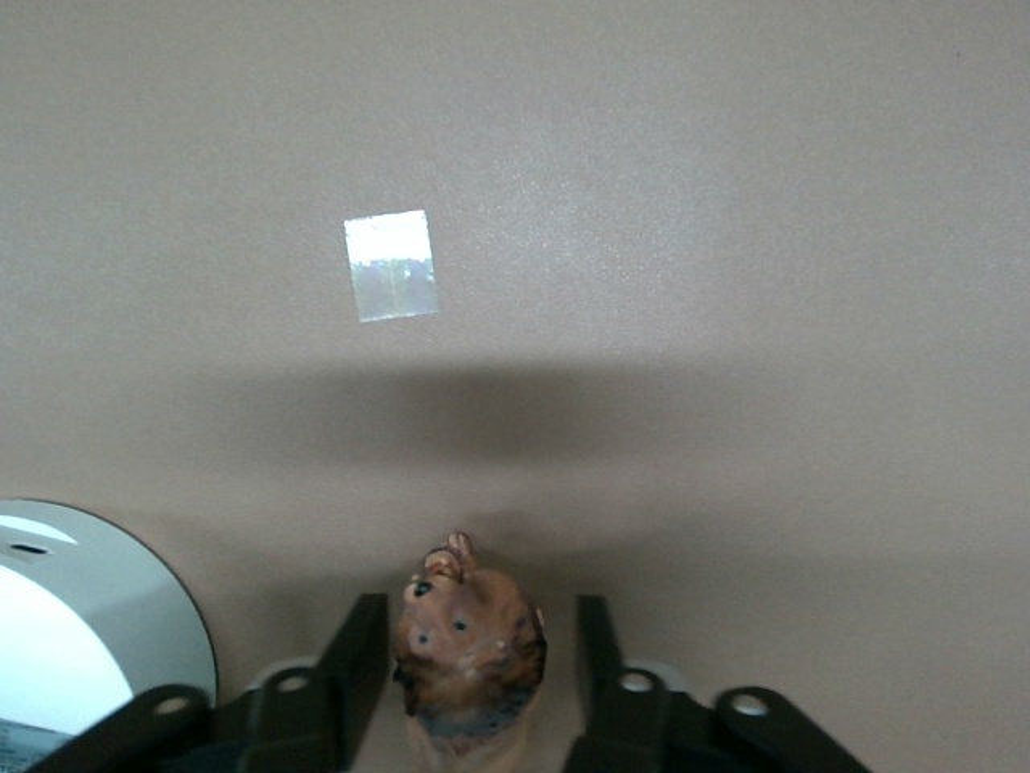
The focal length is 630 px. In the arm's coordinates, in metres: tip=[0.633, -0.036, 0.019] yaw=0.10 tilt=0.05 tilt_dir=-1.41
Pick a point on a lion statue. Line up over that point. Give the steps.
Lion statue: pixel (465, 654)
Going straight down, the gripper lands at: (480, 629)
Offset right in the image: about 0.000 m
Offset up in the image: about 0.016 m (measured parallel to the ground, though from here the point appears below the landing spot)
Image right, in the arm's axes = (cos(yaw), sin(yaw)) = (cos(0.10), sin(0.10)) = (0.995, 0.100)
Image up, in the arm's axes = (-sin(yaw), cos(yaw)) = (-0.100, 0.995)
Move = offset right * image right + offset up * image up = 0.000 * (0.995, 0.100) + 0.016 * (-0.100, 0.995) = (-0.002, 0.016) m
New position = tip + move = (0.633, -0.036) + (-0.002, 0.016) = (0.631, -0.020) m
Distance to move = sqrt((-0.002)^2 + 0.016^2) = 0.016 m
Lined up before the move (within 0.02 m)? 0.016 < 0.02, so yes
